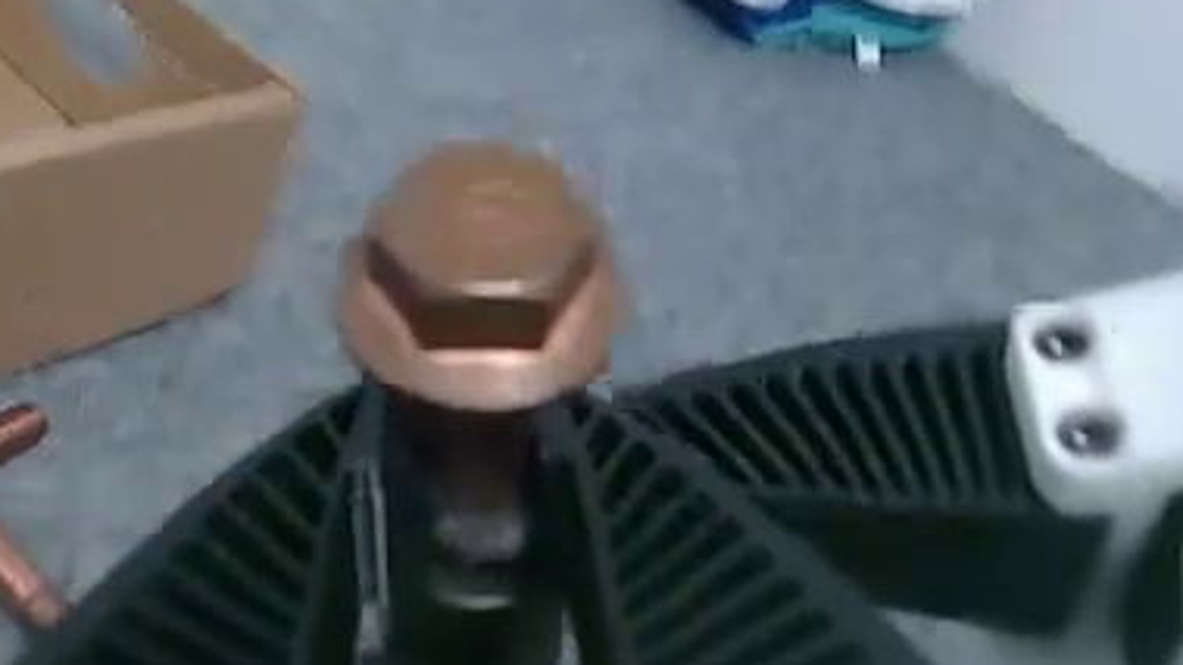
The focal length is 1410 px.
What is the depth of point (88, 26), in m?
0.432
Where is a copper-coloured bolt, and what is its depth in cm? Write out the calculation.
Pixel: (482, 295)
Edge pixels: (344, 277), (616, 277)
Apparent span = 616 - 344 = 272 px
True span ≈ 2.0 cm
Depth = focal length × true span / apparent span = 1410 × 2.0 / 272 = 10.4 cm
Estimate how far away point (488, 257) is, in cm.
9.7
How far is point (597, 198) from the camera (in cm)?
50.5
